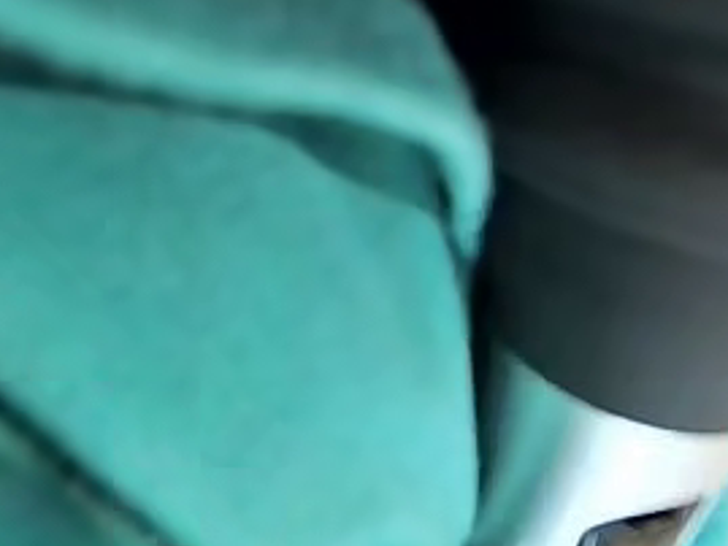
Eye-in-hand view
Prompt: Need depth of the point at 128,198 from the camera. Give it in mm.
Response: 89 mm

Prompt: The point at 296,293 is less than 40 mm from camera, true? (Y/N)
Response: N

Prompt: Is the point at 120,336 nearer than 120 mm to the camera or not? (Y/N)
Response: Y

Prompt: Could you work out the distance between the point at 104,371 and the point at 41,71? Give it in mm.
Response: 30 mm

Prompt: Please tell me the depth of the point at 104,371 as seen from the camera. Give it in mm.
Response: 79 mm

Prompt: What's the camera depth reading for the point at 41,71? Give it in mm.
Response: 79 mm

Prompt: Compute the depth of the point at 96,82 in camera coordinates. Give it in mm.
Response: 77 mm

